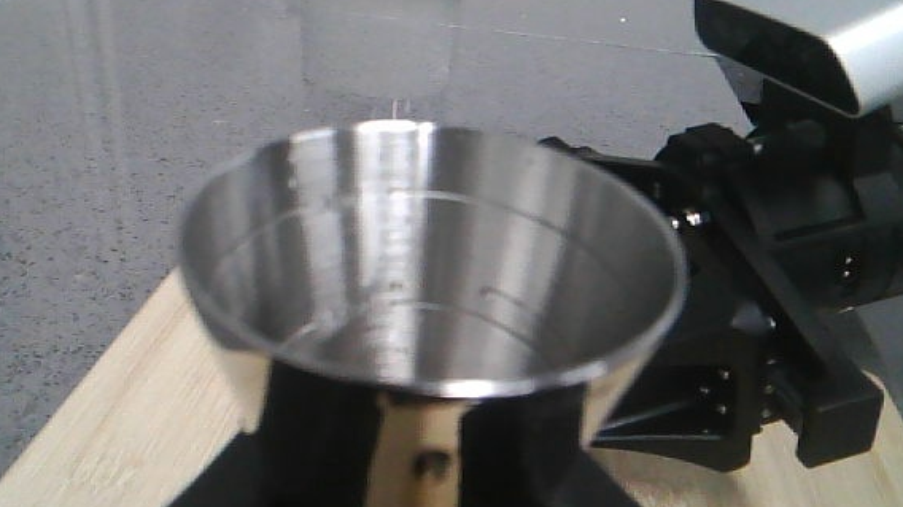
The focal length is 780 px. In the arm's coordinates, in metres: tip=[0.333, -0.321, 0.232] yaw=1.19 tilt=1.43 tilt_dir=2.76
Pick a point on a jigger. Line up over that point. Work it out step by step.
Jigger: pixel (453, 296)
Spot straight below the gripper: (400, 427)
Offset right in the picture ≈ 0.007 m
Offset up in the picture ≈ -0.004 m
Picture right, in the arm's axes = (cos(yaw), sin(yaw)) = (cos(1.19), sin(1.19)) = (0.372, 0.928)
Picture up, in the arm's axes = (-sin(yaw), cos(yaw)) = (-0.928, 0.372)
Move = offset right × picture right + offset up × picture up = 0.007 × (0.372, 0.928) + (-0.004) × (-0.928, 0.372) = (0.006, 0.005) m
Target = tip + move = (0.333, -0.321) + (0.006, 0.005) = (0.339, -0.316) m
Length of the move = √(0.006² + 0.005²) = 0.008 m
Lined up to begin with (within 0.02 m)? 0.008 < 0.02, so yes
